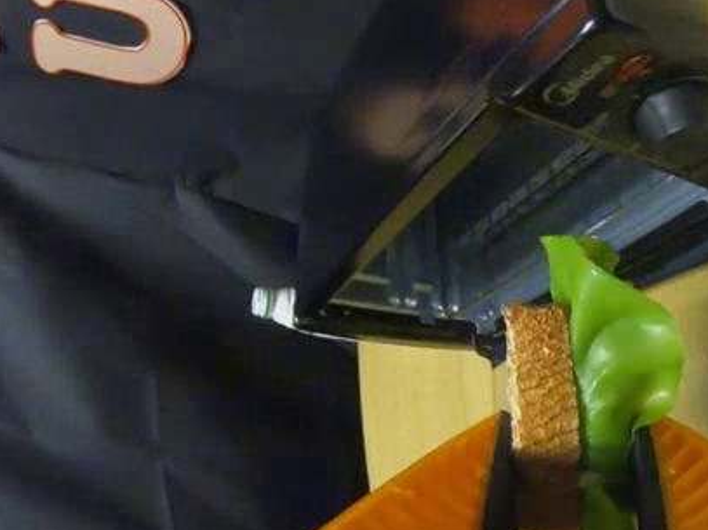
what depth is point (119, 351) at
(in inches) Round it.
43

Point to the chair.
not in view

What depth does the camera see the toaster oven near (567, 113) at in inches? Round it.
7

